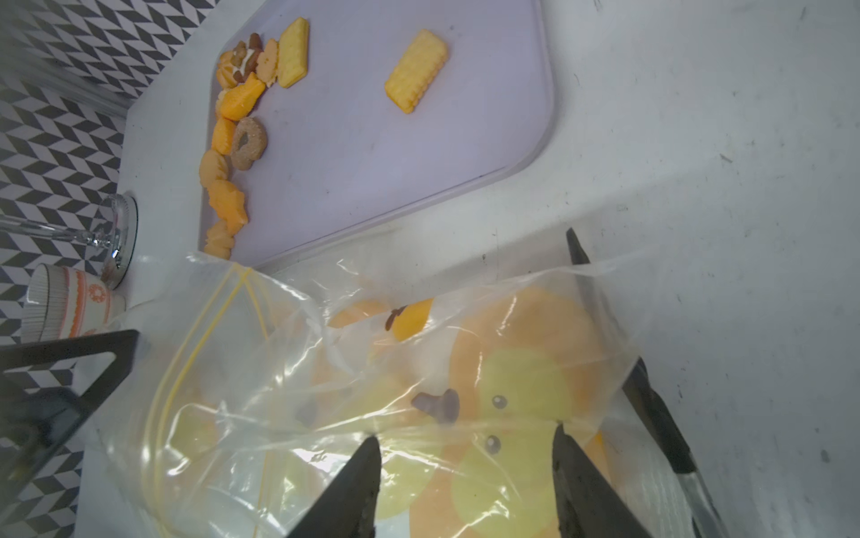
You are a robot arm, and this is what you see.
**Question:** What lateral offset separates the lilac tray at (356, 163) from the gripper's fingertips?
**Answer:** 2.7 inches left or so.

**Question:** The lilac tray — how far ahead of the fingertips along the approach axis?
**Answer:** Roughly 7.2 inches.

